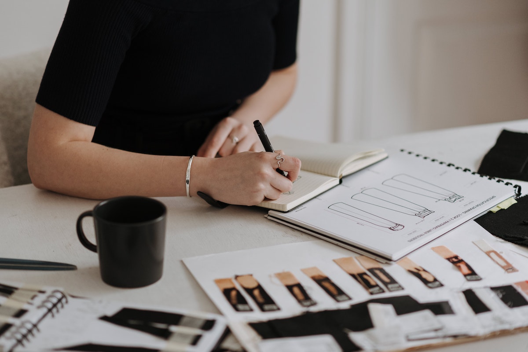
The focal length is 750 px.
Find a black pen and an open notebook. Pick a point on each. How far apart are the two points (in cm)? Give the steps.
Black pen: pixel (265, 141), depth ≈ 104.2 cm
Open notebook: pixel (396, 205), depth ≈ 101.7 cm
Gap across the image ≈ 19.7 cm
Depth gap = 104.2 − 101.7 = 2.5 cm
Total distance = √(gap across the image² + depth gap²) = √(19.7² + 2.5²) = 19.9 cm
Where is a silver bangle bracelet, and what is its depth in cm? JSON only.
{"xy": [188, 176], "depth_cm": 103.4}
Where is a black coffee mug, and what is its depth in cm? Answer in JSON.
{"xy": [127, 240], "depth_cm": 82.4}
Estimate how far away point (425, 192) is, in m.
1.057
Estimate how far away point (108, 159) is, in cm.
105.1
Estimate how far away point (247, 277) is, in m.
0.867
